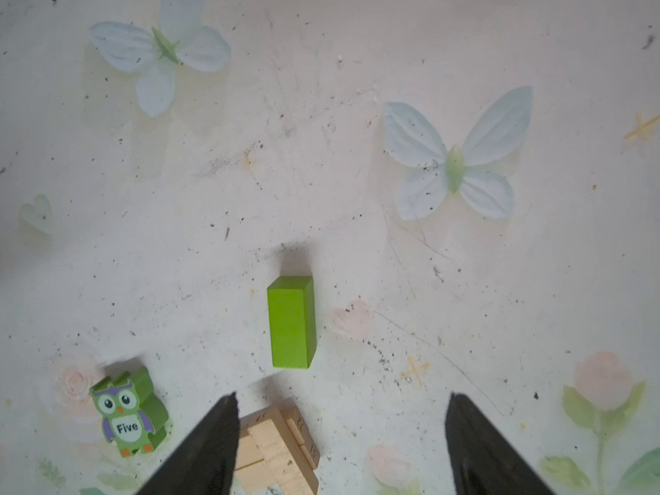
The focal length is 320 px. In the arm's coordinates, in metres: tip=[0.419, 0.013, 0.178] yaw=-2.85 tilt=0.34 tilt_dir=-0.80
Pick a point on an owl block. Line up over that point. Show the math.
Owl block: at (134, 413)
Going straight down, the gripper lands at: (373, 262)
Offset right in the image ~ -0.211 m
Offset up in the image ~ -0.132 m
Image right, in the arm's axes = (cos(yaw), sin(yaw)) = (cos(-2.85), sin(-2.85)) = (-0.958, -0.287)
Image up, in the arm's axes = (-sin(yaw), cos(yaw)) = (0.287, -0.958)
Move = offset right * image right + offset up * image up = -0.211 * (-0.958, -0.287) + (-0.132) * (0.287, -0.958) = (0.164, 0.187) m
Goal = tip + move = (0.419, 0.013) + (0.164, 0.187) = (0.583, 0.200) m
Distance to move = sqrt(0.164**2 + 0.187**2) = 0.249 m
Lined up already (within 0.02 m)? 0.249 >= 0.02, so no
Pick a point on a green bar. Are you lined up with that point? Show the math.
Green bar: at (290, 292)
Going straight down, the gripper lands at: (373, 262)
Offset right in the image ~ -0.059 m
Offset up in the image ~ -0.016 m
Image right, in the arm's axes = (cos(yaw), sin(yaw)) = (cos(-2.85), sin(-2.85)) = (-0.958, -0.287)
Image up, in the arm's axes = (-sin(yaw), cos(yaw)) = (0.287, -0.958)
Move = offset right * image right + offset up * image up = -0.059 * (-0.958, -0.287) + (-0.016) * (0.287, -0.958) = (0.052, 0.032) m
Goal = tip + move = (0.419, 0.013) + (0.052, 0.032) = (0.471, 0.045) m
Distance to move = sqrt(0.052**2 + 0.032**2) = 0.061 m
Lined up (within 0.02 m)? 0.061 >= 0.02, so no
